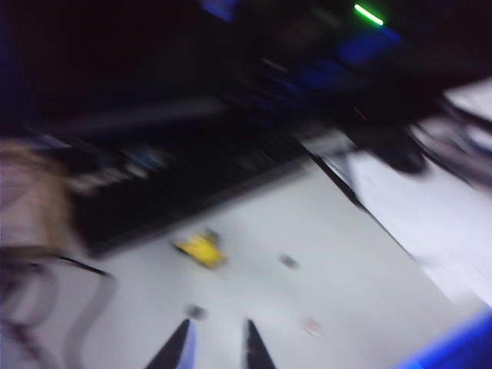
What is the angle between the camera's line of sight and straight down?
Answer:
56°
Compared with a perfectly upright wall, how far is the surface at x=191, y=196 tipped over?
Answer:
84°
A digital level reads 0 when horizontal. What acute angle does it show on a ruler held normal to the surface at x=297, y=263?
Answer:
90°
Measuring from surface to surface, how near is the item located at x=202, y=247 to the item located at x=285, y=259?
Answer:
8.1 cm
